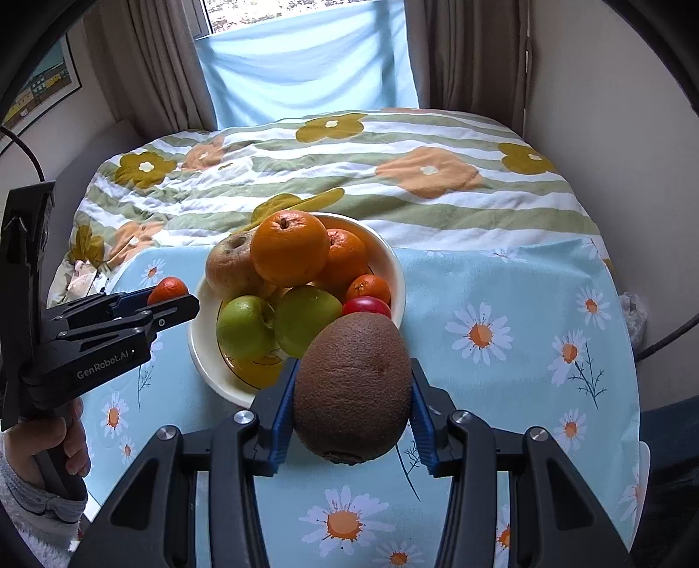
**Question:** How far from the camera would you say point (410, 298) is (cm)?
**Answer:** The camera is 24.4 cm from point (410, 298).

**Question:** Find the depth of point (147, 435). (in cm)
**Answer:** Estimated at 19.1 cm.

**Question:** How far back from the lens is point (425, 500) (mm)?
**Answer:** About 149 mm.

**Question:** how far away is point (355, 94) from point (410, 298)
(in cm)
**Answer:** The distance is about 136.7 cm.

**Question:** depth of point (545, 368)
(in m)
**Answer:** Estimated at 0.186 m.

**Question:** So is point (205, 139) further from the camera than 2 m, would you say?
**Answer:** No

